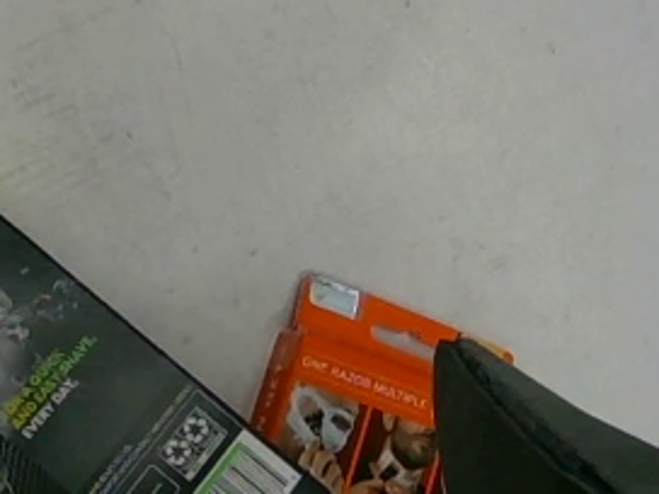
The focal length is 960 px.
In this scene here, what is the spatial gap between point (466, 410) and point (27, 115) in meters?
0.252

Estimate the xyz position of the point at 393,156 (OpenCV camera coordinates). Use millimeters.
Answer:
(26, -37, 394)

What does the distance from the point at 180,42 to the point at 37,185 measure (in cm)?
7.9

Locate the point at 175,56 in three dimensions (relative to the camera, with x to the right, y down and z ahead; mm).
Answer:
(-59, -73, 363)

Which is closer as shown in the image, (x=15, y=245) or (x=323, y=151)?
(x=15, y=245)

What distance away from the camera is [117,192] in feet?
1.145

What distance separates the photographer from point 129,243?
34.9 cm

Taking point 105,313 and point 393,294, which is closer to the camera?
point 105,313

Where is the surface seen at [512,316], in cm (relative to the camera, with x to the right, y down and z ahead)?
(7.6, 2.9, 40.9)

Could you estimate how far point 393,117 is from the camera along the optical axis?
15.59 inches

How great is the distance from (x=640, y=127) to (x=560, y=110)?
0.138 ft

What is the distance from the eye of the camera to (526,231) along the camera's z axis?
1.362 ft

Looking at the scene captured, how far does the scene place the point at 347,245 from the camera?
383 millimetres

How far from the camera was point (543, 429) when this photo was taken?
106mm

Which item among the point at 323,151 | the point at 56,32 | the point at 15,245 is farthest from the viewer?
the point at 323,151

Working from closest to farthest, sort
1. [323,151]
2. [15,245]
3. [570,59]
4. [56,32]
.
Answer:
[15,245]
[56,32]
[323,151]
[570,59]

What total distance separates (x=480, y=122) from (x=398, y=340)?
0.104m

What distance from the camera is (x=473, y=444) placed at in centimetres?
12.9

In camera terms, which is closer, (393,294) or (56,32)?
(56,32)

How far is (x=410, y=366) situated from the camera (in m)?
0.369

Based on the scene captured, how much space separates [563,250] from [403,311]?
0.085 m

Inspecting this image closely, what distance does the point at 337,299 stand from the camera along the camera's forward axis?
1.209ft
